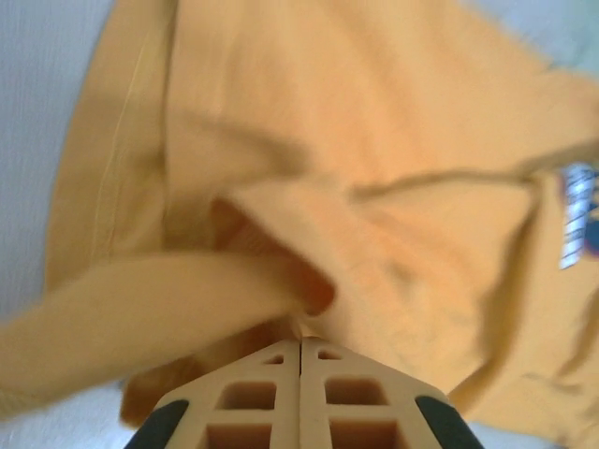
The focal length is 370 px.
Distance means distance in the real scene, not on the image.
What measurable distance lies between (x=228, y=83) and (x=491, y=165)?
196mm

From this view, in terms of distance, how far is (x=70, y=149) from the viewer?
131 millimetres

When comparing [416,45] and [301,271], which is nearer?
[301,271]

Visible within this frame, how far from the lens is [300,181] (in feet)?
0.47

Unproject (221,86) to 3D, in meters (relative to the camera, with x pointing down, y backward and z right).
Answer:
(-0.059, -0.158, -0.032)

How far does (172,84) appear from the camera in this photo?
0.15 m

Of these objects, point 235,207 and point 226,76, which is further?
point 226,76

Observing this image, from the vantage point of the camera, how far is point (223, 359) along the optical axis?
0.417ft

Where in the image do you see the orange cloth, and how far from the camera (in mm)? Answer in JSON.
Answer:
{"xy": [393, 140], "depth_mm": 207}

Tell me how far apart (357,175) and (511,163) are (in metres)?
0.15

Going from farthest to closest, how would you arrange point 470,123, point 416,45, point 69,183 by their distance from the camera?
1. point 470,123
2. point 416,45
3. point 69,183

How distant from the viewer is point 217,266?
12.2 centimetres

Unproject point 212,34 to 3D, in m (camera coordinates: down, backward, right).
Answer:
(-0.082, -0.158, -0.036)

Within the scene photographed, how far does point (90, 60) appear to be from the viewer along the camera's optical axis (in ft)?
0.45

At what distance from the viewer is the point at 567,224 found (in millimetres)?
275

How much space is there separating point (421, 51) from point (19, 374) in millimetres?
246

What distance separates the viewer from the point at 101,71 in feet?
0.45

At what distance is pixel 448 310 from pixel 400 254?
49 millimetres
